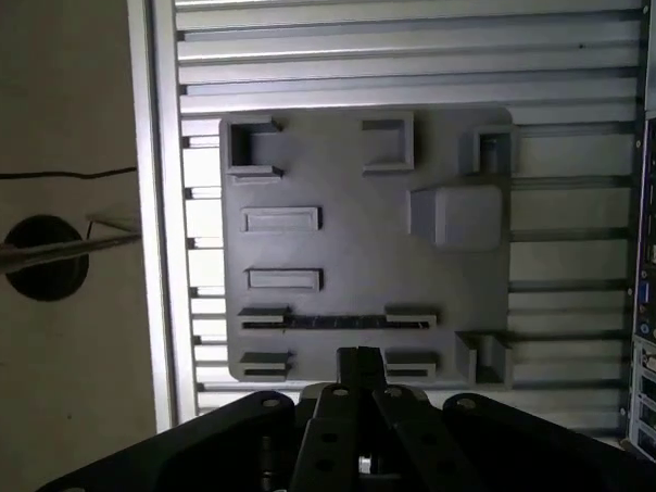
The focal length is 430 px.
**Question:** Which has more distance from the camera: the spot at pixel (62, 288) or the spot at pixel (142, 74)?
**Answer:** the spot at pixel (62, 288)

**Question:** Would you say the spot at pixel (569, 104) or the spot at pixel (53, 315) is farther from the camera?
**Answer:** the spot at pixel (53, 315)

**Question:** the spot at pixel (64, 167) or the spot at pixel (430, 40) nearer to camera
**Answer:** the spot at pixel (430, 40)

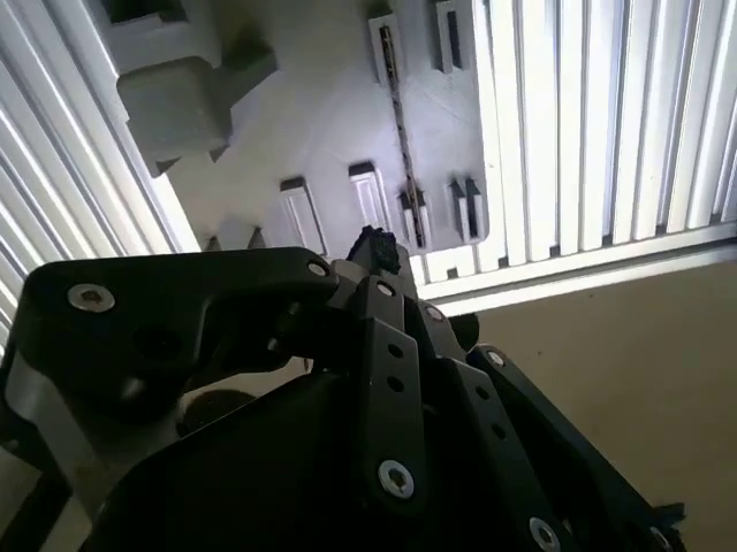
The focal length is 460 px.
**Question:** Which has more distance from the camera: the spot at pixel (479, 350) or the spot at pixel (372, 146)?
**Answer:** the spot at pixel (372, 146)

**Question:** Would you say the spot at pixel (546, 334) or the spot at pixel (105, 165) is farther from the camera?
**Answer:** the spot at pixel (546, 334)

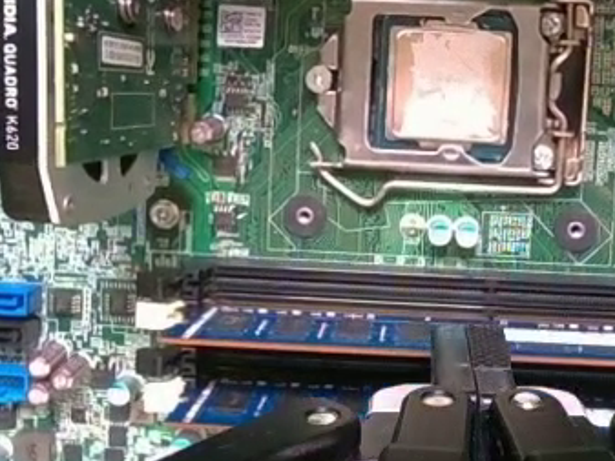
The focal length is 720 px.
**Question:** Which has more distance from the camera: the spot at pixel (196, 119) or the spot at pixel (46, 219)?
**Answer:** the spot at pixel (196, 119)

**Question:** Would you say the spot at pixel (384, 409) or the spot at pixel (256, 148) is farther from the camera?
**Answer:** the spot at pixel (256, 148)

